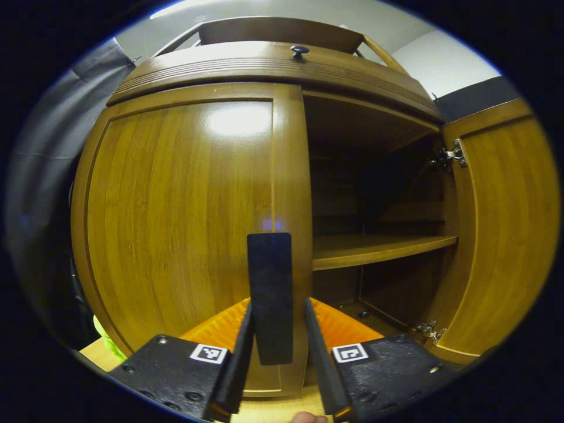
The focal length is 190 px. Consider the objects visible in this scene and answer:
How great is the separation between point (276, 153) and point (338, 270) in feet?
1.662

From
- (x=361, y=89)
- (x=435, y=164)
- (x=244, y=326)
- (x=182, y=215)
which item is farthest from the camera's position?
(x=435, y=164)

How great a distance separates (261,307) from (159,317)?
0.365 ft

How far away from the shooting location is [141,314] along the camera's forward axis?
11.9 cm

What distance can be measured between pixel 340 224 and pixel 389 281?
245 mm

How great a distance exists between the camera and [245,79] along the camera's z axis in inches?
6.12

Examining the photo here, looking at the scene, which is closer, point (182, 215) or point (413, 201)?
point (182, 215)

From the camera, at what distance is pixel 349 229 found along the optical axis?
1.843 feet

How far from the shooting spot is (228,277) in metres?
0.140

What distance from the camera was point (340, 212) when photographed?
0.555m

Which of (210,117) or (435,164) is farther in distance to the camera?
(435,164)

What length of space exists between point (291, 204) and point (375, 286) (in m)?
0.491

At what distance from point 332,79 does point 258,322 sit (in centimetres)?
28.5

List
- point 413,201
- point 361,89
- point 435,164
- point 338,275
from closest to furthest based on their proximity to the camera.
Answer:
point 361,89, point 435,164, point 413,201, point 338,275

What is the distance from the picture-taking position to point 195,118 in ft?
0.467

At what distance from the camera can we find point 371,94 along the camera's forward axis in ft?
0.590

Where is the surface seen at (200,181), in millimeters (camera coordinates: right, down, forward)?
(-67, -28, 142)

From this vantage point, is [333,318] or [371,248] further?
[371,248]

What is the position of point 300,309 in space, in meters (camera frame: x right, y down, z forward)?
(0.016, 0.094, 0.139)

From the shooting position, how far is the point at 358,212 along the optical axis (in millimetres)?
559

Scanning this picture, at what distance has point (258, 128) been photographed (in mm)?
153

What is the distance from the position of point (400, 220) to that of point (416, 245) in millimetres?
202

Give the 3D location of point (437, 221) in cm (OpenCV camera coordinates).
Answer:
(27.8, 1.8, 24.9)
